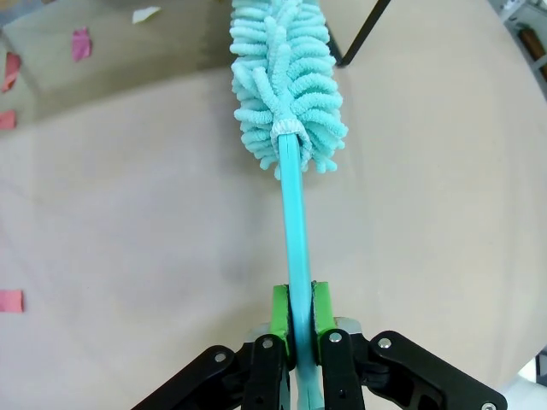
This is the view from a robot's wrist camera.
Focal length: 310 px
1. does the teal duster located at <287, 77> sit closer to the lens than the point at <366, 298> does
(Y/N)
Y
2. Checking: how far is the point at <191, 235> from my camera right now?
~23.2 cm
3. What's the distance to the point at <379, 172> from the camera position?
~27.4 cm
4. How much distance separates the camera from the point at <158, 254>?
~22.5 cm
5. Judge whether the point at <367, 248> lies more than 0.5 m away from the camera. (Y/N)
N
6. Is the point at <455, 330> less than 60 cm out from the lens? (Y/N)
Y
